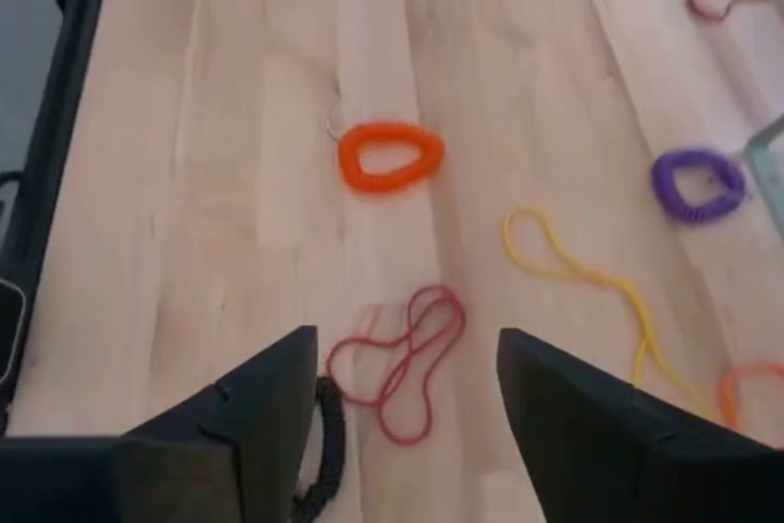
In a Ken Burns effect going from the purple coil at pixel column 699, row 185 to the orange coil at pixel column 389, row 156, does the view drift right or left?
left
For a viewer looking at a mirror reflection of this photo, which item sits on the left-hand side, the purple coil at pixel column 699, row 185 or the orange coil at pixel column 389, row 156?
the purple coil
